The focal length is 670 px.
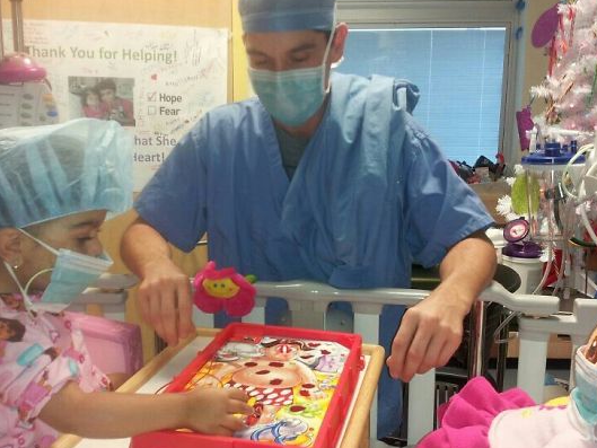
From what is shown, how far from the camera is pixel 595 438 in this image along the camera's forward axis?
3.23 feet

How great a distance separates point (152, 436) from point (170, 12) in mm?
1878

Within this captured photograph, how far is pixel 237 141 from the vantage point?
169cm

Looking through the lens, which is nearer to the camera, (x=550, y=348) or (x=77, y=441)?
(x=77, y=441)

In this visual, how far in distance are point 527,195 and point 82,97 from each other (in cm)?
168

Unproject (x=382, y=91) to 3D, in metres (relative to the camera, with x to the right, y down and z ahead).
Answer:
(0.20, -0.32, 1.67)

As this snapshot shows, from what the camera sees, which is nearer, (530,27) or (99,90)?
(99,90)

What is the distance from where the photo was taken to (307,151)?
163 cm

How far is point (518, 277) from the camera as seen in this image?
2.49 m

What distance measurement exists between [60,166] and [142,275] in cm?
45

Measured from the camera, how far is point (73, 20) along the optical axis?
7.53 feet

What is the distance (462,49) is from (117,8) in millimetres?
2834

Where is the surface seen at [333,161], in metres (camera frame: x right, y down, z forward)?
(0.08, -0.15, 1.63)

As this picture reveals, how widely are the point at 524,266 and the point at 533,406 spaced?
1.59 meters

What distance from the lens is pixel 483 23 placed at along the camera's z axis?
4538 mm

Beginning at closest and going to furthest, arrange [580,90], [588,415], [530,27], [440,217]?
[588,415]
[440,217]
[580,90]
[530,27]

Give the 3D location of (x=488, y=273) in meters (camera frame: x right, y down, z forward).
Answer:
(0.40, 0.11, 1.44)

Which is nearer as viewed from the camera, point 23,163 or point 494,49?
point 23,163

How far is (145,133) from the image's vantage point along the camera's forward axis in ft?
8.21

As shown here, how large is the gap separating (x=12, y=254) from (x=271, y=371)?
0.48m

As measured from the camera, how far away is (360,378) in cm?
123

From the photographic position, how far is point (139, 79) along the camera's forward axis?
244cm

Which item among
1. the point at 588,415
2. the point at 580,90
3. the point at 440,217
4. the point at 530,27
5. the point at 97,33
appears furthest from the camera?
the point at 530,27
